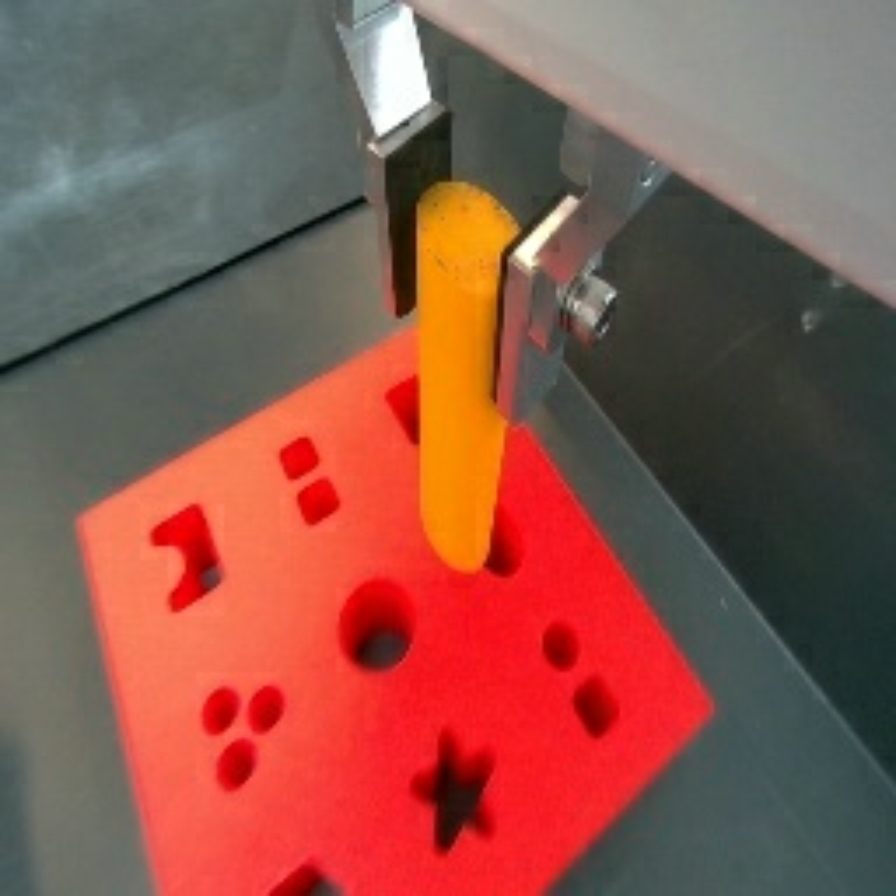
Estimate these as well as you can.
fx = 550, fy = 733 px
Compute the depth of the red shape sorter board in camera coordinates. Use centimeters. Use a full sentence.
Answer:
The estimated depth of the red shape sorter board from the camera is 24.5 centimeters.
